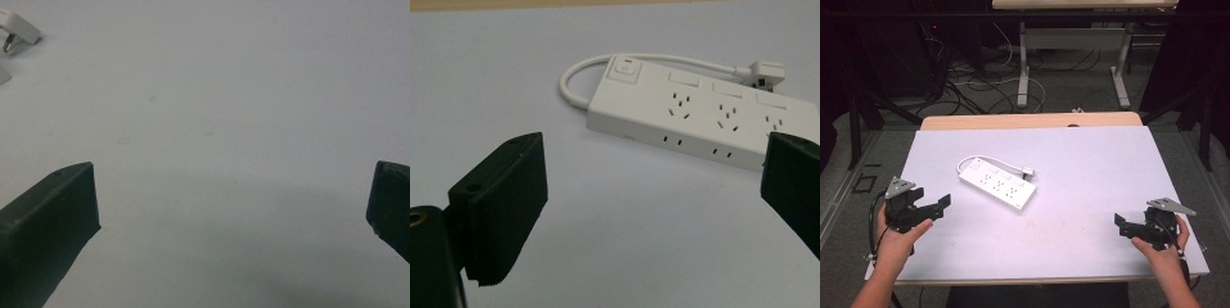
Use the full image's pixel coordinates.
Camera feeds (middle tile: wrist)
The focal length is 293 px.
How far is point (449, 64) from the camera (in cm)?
29.2
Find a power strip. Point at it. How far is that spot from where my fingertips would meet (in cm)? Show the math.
Where the fingertips would meet: pixel (661, 152), depth ≈ 11.2 cm
Power strip: pixel (707, 117), depth ≈ 25.9 cm
Ahead = object depth - fingertip depth = 25.9 - 11.2 = 14.7 cm
Right of the fingertips ≈ 5.4 cm
Down from the fingertips ≈ -2.8 cm
Total distance = √(ahead² + right² + down²) = √(14.7² + 5.4² + (-2.8)²) = 15.9 cm
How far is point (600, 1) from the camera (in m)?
0.457
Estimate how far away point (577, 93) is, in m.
0.290
